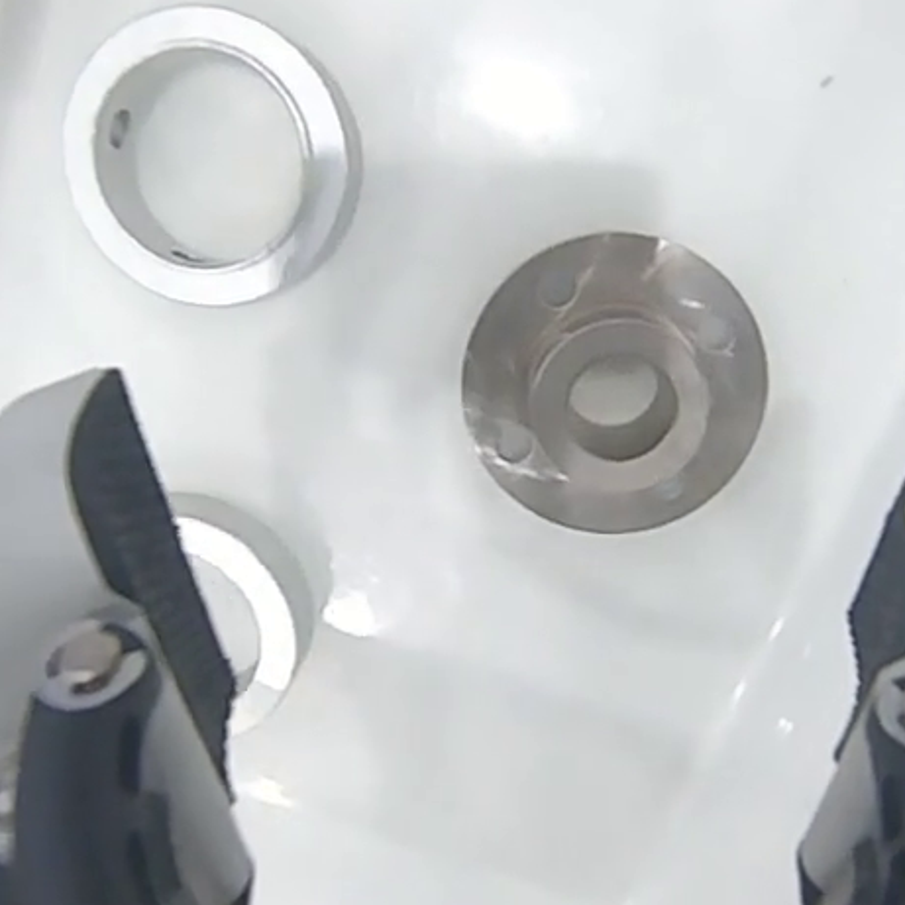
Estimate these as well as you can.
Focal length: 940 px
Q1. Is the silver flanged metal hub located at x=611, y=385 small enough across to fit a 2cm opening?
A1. no

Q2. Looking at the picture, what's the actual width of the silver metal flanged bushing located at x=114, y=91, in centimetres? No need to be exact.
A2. 5cm

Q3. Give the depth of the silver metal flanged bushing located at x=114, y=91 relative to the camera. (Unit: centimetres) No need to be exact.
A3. 16cm

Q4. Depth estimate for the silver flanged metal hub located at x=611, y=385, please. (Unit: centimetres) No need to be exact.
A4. 16cm

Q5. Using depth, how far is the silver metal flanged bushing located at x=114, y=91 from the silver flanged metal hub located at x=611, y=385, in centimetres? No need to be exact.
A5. 10cm

